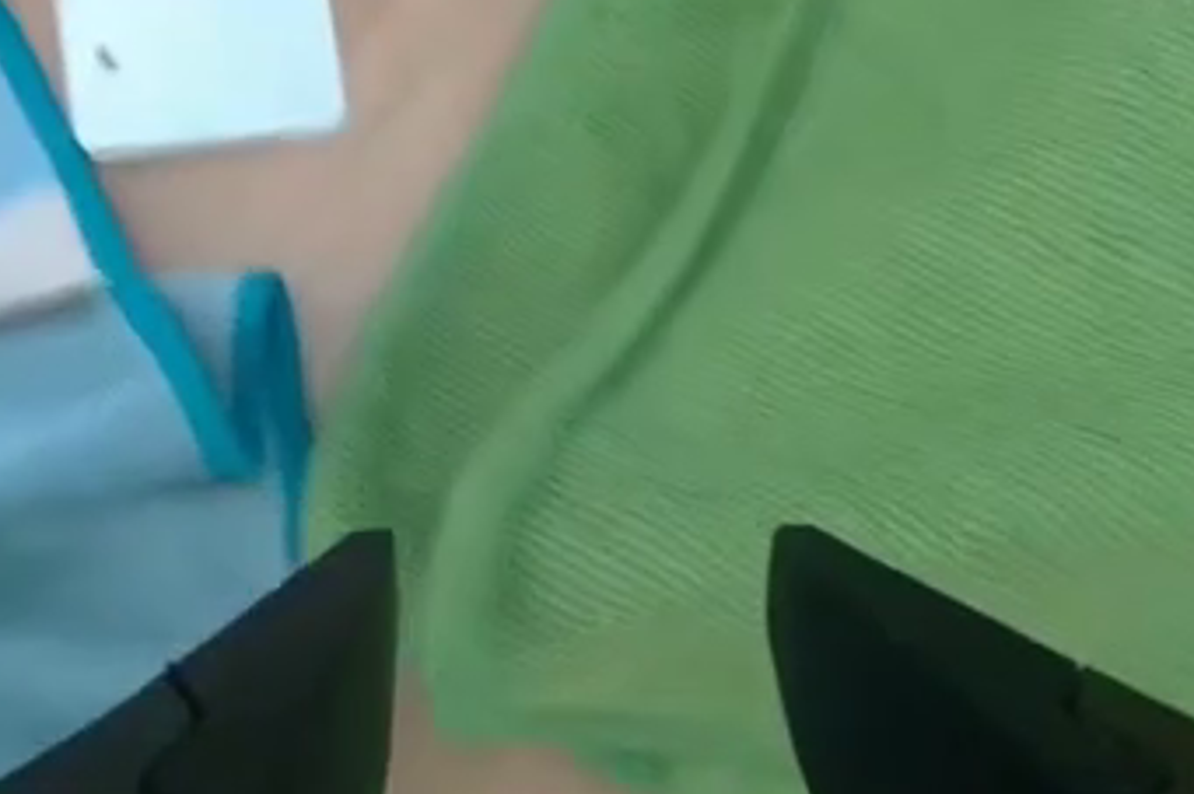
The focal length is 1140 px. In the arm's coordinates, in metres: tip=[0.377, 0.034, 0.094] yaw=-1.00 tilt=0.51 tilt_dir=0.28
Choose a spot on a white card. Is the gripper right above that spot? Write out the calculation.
White card: at (204, 61)
Going straight down, the gripper lands at: (486, 570)
Offset right in the image ≈ -0.048 m
Offset up in the image ≈ 0.094 m
Image right, in the arm's axes = (cos(yaw), sin(yaw)) = (cos(-1.00), sin(-1.00)) = (0.540, -0.841)
Image up, in the arm's axes = (-sin(yaw), cos(yaw)) = (0.841, 0.540)
Move = offset right · image right + offset up · image up = -0.048 · (0.540, -0.841) + 0.094 · (0.841, 0.540) = (0.053, 0.091) m
Target = tip + move = (0.377, 0.034) + (0.053, 0.091) = (0.430, 0.125) m
Distance to move = √(0.053² + 0.091²) = 0.105 m
Lined up (within 0.02 m)? 0.105 ≥ 0.02, so no
